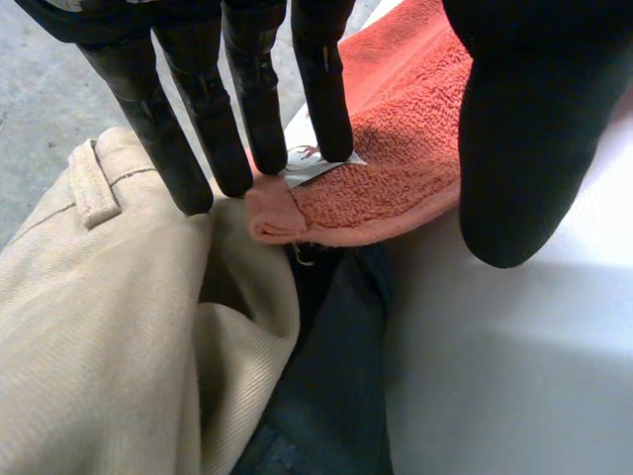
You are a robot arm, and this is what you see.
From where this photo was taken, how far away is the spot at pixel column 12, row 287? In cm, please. approx. 12.5cm
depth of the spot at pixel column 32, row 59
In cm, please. approx. 45.5cm
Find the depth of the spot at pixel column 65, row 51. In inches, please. approx. 18.6in
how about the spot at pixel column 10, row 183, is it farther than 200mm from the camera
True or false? true
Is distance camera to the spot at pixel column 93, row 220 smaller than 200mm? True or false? true
